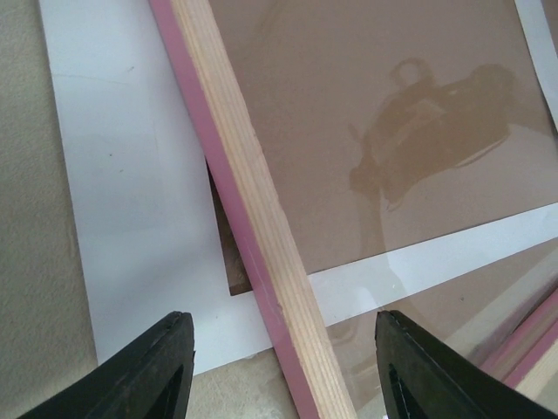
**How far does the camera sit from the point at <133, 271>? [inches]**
Somewhere near 4.9 inches.

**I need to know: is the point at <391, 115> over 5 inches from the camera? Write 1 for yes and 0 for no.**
1

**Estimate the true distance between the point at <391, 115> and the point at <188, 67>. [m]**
That's roughly 0.122 metres.

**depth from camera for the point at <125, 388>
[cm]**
I'd say 6.1 centimetres.

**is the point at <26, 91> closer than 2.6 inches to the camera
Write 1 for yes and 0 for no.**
0

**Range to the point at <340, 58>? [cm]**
Maybe 18.8 centimetres.

